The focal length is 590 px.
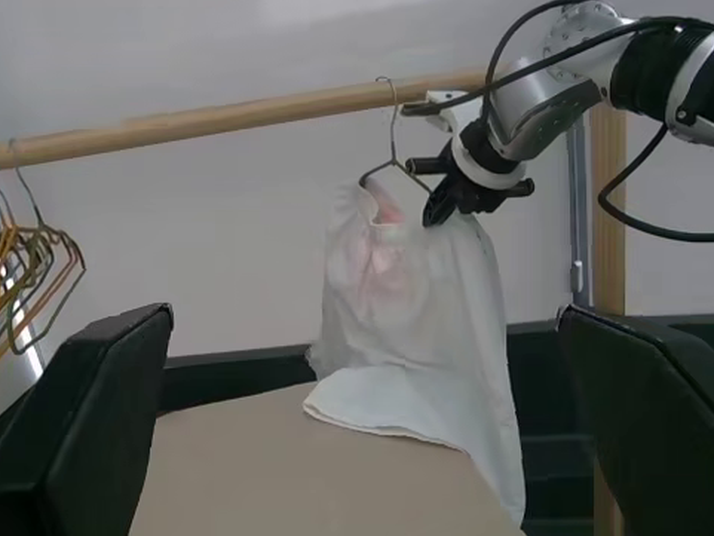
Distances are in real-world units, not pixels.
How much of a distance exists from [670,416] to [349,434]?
53.0 cm

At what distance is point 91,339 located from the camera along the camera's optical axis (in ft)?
0.253

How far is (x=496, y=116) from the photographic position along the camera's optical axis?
48.5 centimetres

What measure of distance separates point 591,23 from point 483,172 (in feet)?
0.470

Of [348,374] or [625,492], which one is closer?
[625,492]

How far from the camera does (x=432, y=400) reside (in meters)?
0.631

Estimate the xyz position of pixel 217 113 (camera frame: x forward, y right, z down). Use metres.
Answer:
(0.659, -0.158, -0.175)

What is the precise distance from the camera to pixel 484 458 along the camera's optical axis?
1.821 feet

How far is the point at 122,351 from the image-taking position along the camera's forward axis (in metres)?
0.078

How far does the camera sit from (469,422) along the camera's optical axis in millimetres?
591

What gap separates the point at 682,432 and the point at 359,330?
663 mm

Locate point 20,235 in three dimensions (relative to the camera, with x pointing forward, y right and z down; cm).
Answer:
(64.0, -38.4, -3.8)

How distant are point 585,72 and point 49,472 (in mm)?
455

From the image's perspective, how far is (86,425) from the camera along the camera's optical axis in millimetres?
65

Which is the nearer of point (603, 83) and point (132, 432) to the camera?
point (132, 432)

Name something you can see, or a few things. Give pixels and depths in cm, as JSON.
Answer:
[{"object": "shorts", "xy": [416, 336], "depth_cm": 68.8}, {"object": "wooden rail", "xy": [192, 121], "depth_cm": 64.7}]

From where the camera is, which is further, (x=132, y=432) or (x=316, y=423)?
(x=316, y=423)

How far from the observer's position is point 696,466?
0.072 metres
